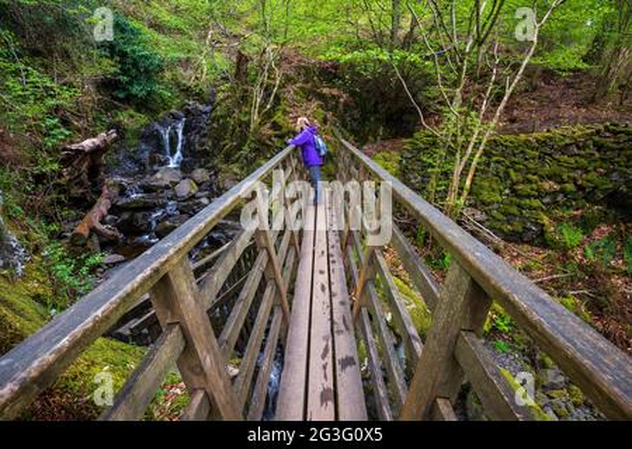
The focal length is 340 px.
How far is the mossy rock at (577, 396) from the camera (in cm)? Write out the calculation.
Opposite edges: (569, 384), (582, 405)
True size ≈ 35.7 cm
Apparent size = √((582 - 569)² + (405 - 384)²) = 25 px
Depth = focal length × true size / apparent size = 340 × 35.7 / 25 = 485.5 cm
